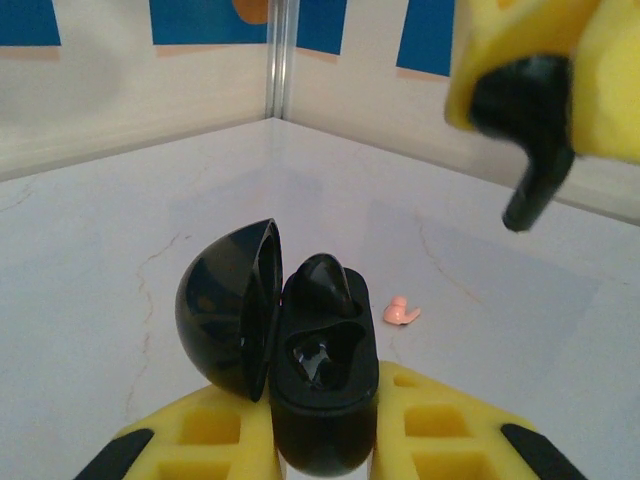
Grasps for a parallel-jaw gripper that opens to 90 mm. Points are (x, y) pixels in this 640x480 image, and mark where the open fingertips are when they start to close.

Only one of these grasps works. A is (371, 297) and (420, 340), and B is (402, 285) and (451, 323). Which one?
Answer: A

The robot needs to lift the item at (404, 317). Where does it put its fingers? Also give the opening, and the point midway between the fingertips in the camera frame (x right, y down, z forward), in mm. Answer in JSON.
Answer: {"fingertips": [[384, 301], [415, 331]], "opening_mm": 37, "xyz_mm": [60, 58, 301]}

